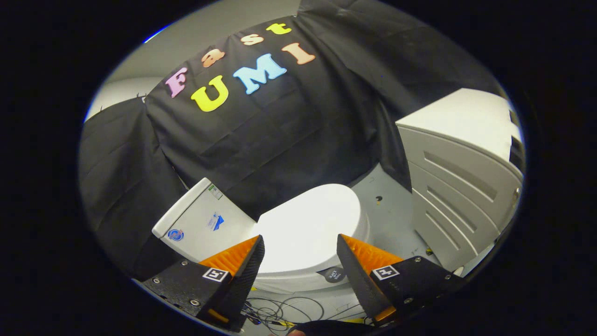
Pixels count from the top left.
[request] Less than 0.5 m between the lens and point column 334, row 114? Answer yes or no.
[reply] no
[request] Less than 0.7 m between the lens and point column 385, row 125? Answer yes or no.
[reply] no
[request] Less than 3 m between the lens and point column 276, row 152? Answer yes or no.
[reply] yes
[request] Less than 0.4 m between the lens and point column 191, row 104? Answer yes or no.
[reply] no
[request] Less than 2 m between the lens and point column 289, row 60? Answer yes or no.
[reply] yes
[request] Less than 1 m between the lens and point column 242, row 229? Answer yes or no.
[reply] yes
